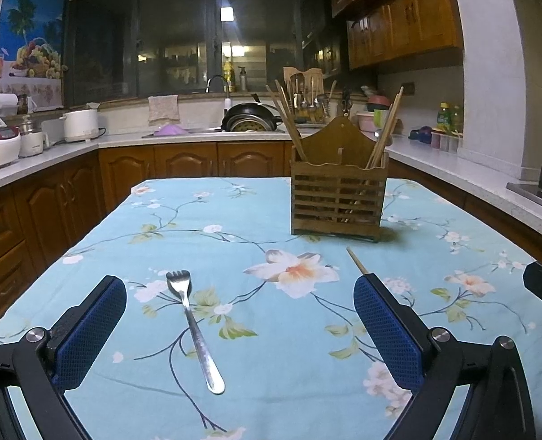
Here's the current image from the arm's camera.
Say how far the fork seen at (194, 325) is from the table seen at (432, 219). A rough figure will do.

Roughly 48 cm.

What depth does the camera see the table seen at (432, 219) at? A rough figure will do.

Roughly 49 cm.

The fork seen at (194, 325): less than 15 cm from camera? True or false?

False.

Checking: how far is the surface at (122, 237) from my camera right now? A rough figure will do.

Roughly 40 cm.

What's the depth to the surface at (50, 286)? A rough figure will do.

Roughly 26 cm.

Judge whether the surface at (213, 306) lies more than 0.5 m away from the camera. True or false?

False.

